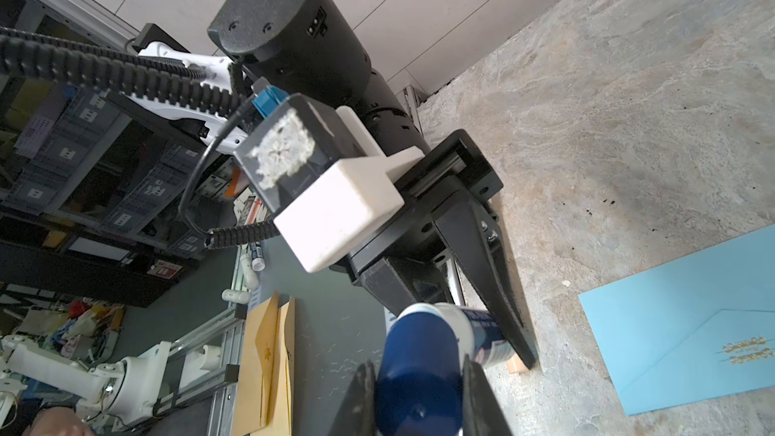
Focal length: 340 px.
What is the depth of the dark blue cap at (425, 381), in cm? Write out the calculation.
Real size ≈ 2.1 cm
Endpoints: (377, 382), (461, 381)
Apparent size = √((461 - 377)² + (382 - 381)²) = 84 px
Depth = focal length × real size / apparent size = 340 × 2.1 / 84 = 8.5 cm
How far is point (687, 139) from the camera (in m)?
0.38
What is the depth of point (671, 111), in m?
0.40
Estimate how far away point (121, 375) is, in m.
0.77
